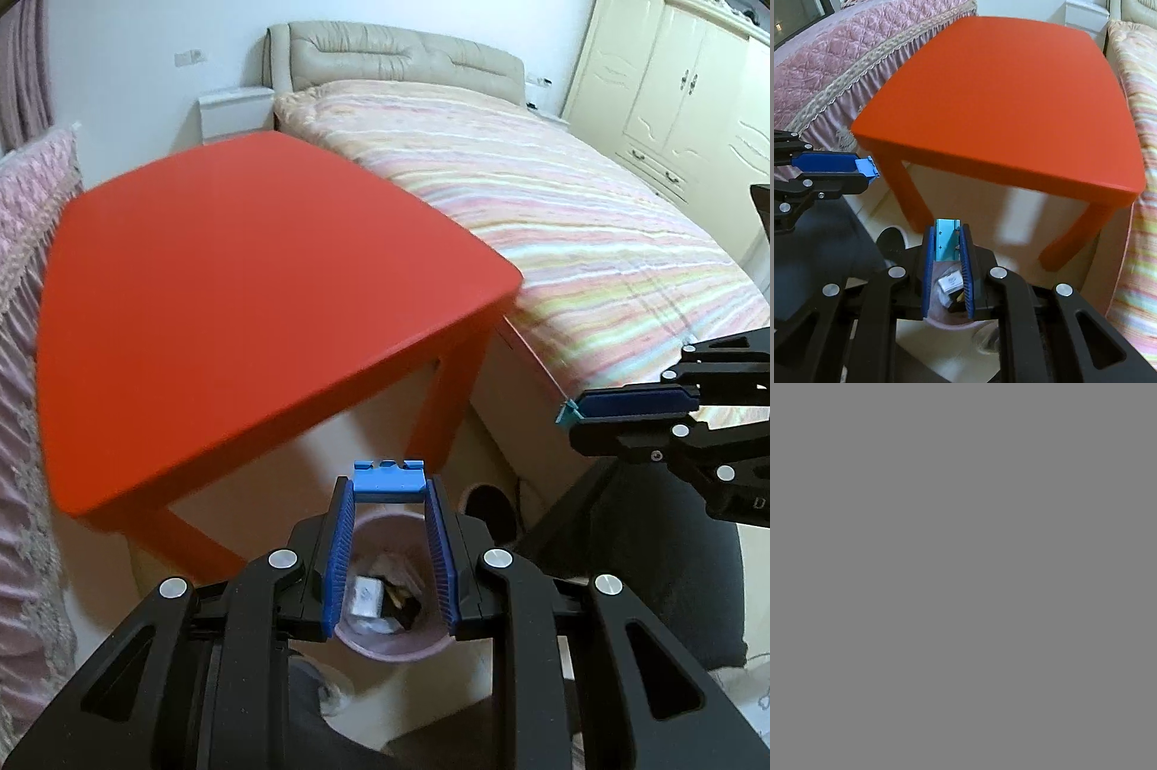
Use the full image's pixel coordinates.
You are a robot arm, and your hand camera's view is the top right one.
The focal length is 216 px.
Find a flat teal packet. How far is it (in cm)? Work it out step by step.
Position in the image: (947, 239)
Opposite edges: (947, 219), (947, 261)
Size in the image = 261 - 219 = 42 px
Physical size ~ 2.5 cm
Distance from the camera = focal length * physical size / size in the image = 216 * 2.5 / 42 = 12.9 cm
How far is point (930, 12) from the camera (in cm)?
54.7
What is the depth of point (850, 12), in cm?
51.2
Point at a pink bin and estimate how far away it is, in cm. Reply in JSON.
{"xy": [949, 325], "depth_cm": 38.8}
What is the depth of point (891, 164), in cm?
46.1
